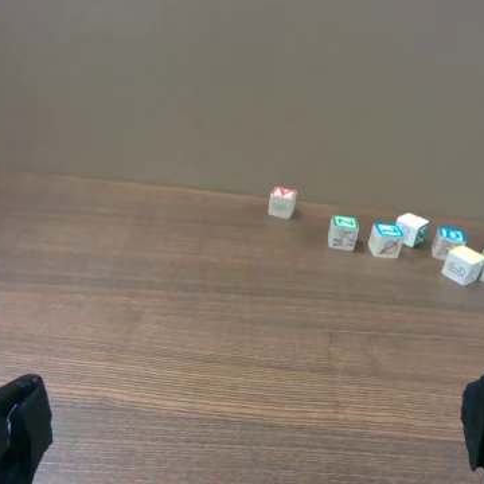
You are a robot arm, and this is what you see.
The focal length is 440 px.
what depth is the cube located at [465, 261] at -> 18.6in.
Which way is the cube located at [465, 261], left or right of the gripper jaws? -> Right.
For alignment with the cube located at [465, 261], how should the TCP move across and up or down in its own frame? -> 8.6in to the right, 6.1in down.
